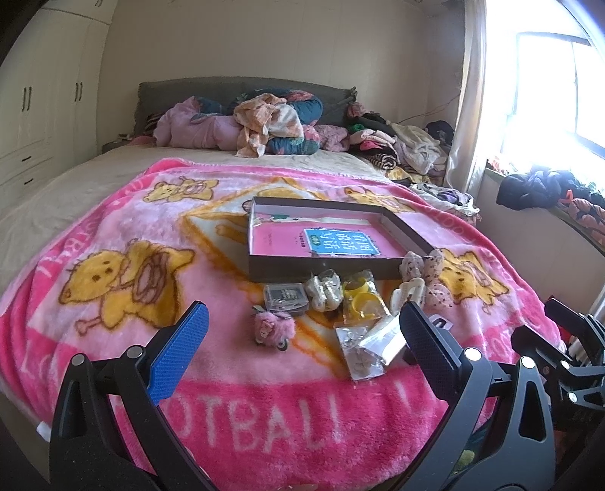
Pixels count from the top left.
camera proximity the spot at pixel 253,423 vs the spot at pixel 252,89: the spot at pixel 253,423
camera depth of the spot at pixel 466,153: 1.49 metres
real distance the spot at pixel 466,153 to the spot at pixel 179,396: 2.18 metres
